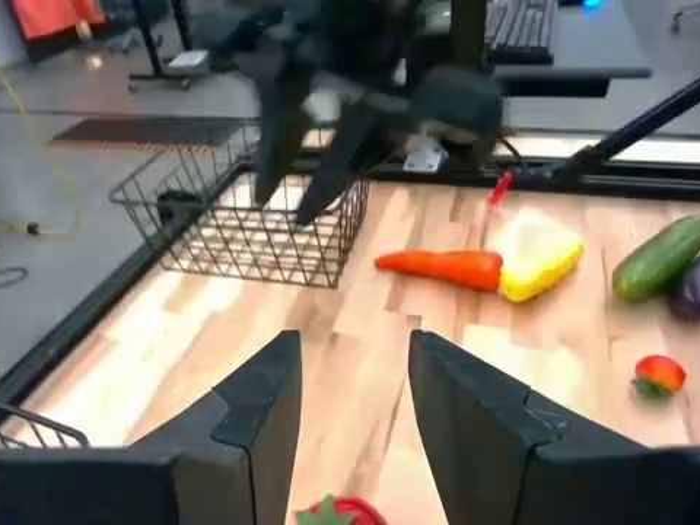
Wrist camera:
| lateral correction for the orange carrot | right |
